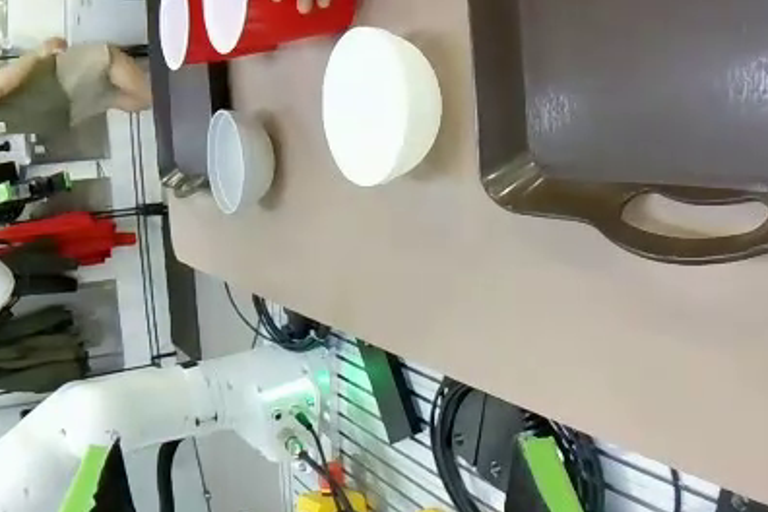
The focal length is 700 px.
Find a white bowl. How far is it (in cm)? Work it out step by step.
Pixel: (383, 92)
Edges: (382, 30), (382, 183)
Apparent span = 183 - 30 = 153 px
Real span ≈ 10.4 cm
Depth = focal length × real span / apparent span = 700 × 10.4 / 153 = 47.6 cm
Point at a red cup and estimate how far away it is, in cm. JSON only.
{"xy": [245, 18], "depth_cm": 52.3}
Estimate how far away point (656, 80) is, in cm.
31.5
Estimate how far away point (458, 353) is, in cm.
50.5
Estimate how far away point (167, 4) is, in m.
0.681
